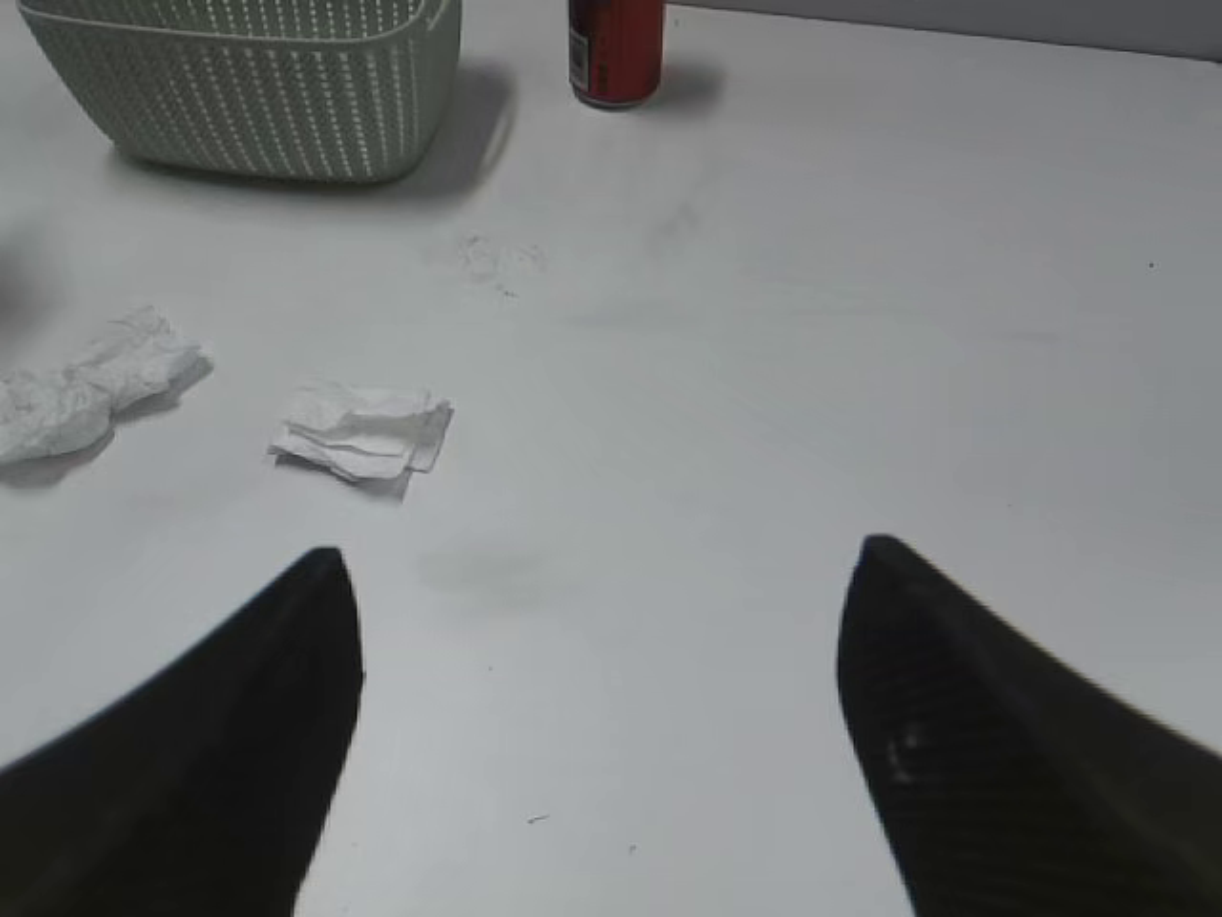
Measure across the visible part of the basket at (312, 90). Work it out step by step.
Real size ≈ 15.5 cm
Opposite edges: (73, 91), (449, 91)
Size in the image = 449 - 73 = 376 px
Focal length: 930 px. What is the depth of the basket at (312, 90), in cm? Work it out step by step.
Depth = focal length * real size / size in the image = 930 * 15.5 / 376 = 38.3 cm
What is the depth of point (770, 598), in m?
0.296
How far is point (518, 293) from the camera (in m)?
0.375
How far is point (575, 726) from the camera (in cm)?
27.3
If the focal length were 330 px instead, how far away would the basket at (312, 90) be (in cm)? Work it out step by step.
Depth = focal length * real size / size in the image = 330 * 15.5 / 376 = 13.6 cm
